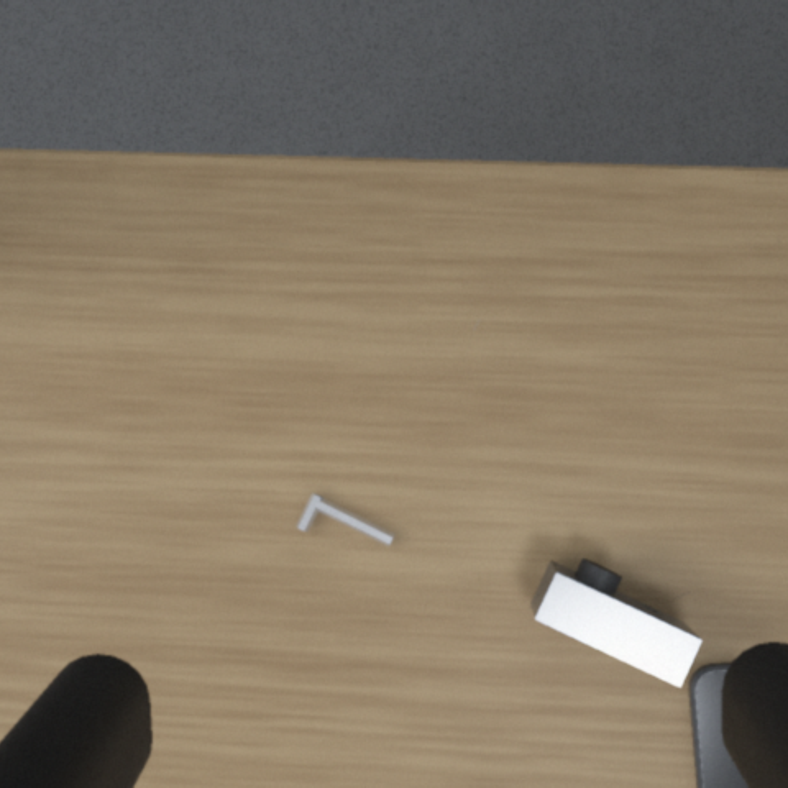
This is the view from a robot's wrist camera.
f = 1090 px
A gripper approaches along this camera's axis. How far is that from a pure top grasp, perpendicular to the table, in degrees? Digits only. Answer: 4
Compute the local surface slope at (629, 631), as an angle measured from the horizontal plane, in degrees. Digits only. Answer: 0
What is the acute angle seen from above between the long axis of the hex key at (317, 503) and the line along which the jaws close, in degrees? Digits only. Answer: 27
